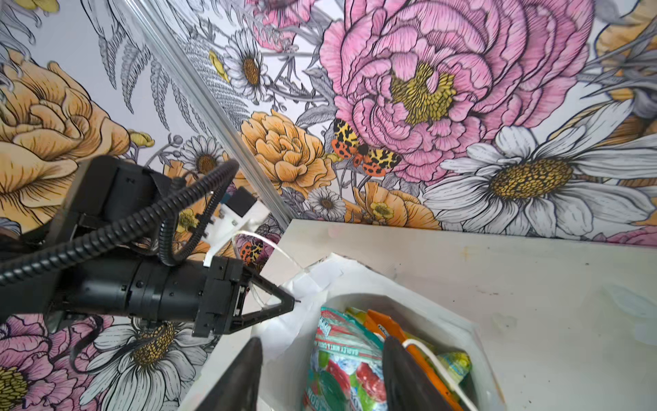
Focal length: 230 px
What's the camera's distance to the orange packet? Roughly 28.7 cm
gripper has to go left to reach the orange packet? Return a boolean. False
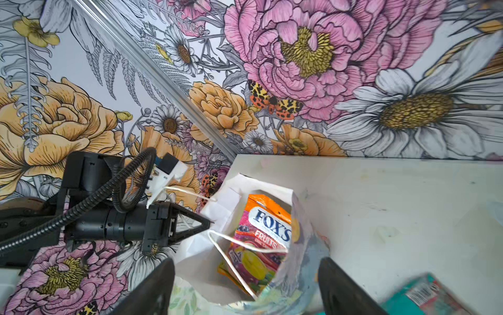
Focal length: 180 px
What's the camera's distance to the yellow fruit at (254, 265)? Roughly 33.1 cm
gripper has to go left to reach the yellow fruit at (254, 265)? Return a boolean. False
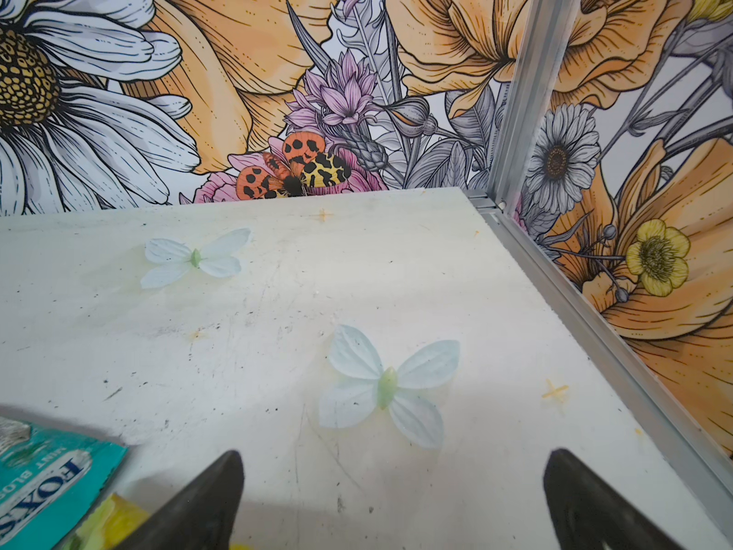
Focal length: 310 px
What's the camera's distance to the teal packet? Roughly 15.8 cm
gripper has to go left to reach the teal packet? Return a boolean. True
